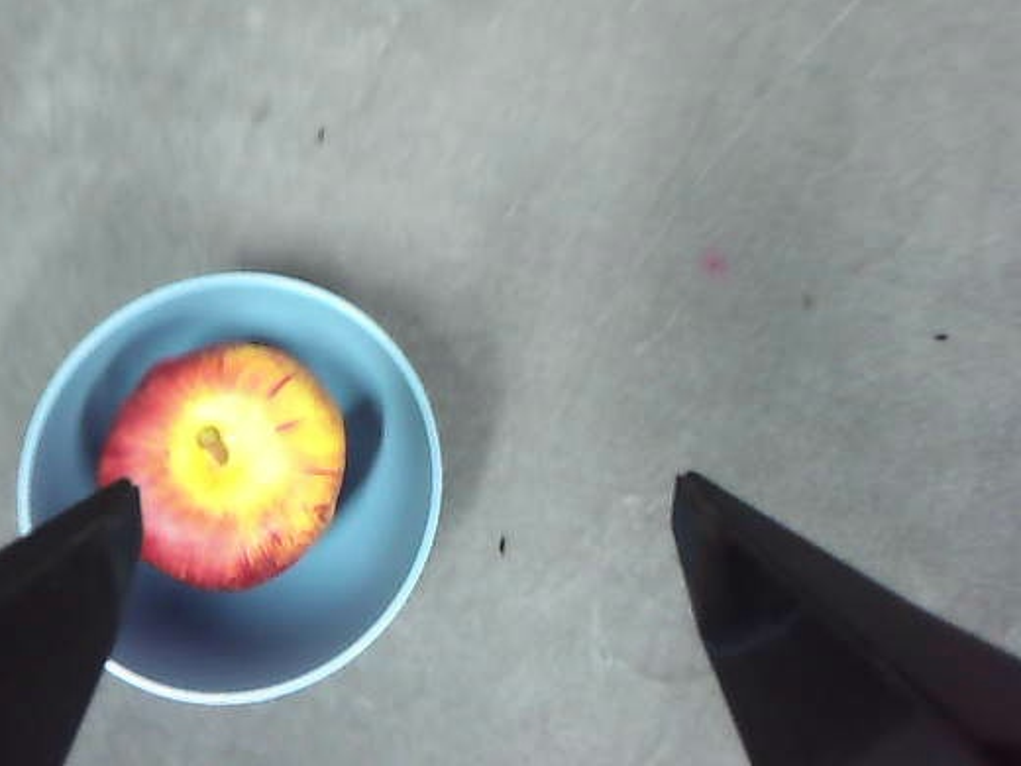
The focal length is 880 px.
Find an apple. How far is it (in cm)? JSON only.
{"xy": [228, 433], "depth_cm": 25.0}
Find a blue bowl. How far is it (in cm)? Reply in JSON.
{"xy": [199, 647], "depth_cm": 25.7}
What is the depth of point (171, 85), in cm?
34.2
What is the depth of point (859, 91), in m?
0.36
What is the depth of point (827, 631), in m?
0.09
